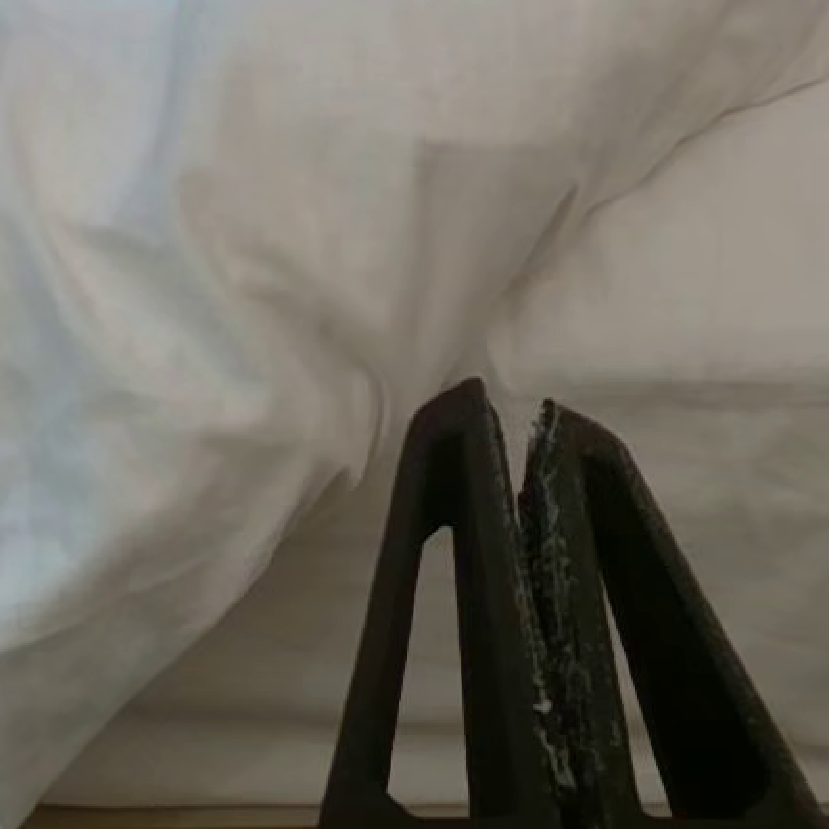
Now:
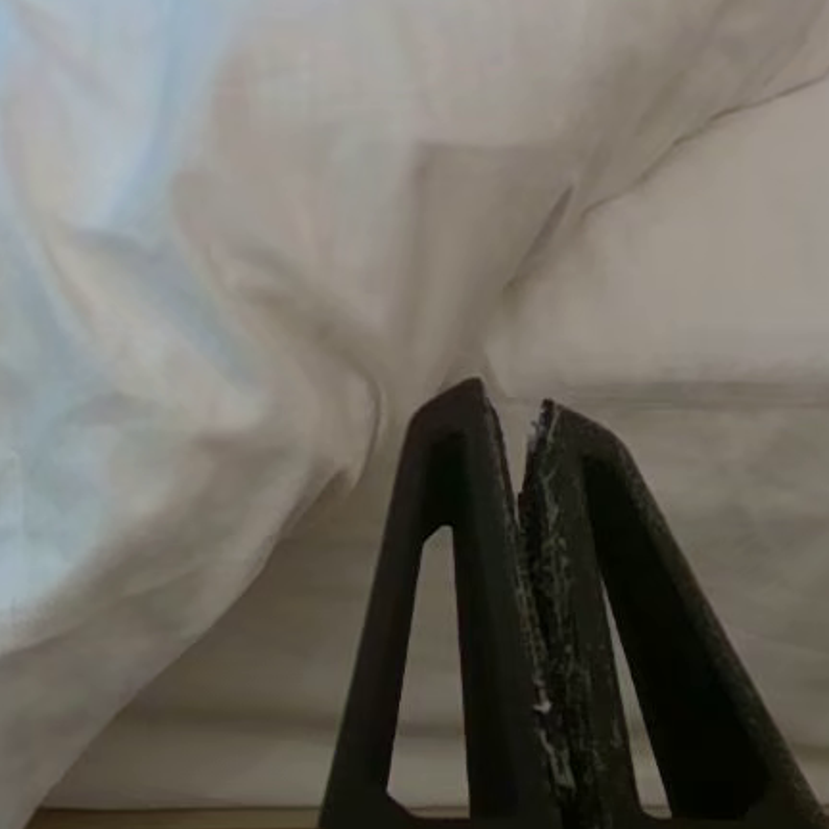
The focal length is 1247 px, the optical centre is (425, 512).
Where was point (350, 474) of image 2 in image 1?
[352, 473]
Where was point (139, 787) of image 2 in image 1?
[142, 785]
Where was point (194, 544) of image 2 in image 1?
[198, 540]
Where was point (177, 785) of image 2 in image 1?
[180, 784]
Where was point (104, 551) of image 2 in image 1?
[108, 547]
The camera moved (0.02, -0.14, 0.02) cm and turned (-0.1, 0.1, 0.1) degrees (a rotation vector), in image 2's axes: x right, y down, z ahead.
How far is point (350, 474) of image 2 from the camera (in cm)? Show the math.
Same point in image 1: (352, 473)
Lens distortion: small
Corrected for the turn = (352, 473) rotated by (0.1, -0.1, -0.1) degrees = (350, 471)
Parallax in y = 471 - 474 = -3 px, too small to triangulate
Depth by eye: about 35.0 cm
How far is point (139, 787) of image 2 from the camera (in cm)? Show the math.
Same point in image 1: (142, 785)
Lens distortion: small
Corrected for the turn = (142, 785) rotated by (0.1, -0.1, -0.1) degrees = (140, 783)
Parallax in y = 783 - 787 = -4 px, too small to triangulate
Depth by eye: about 47.2 cm
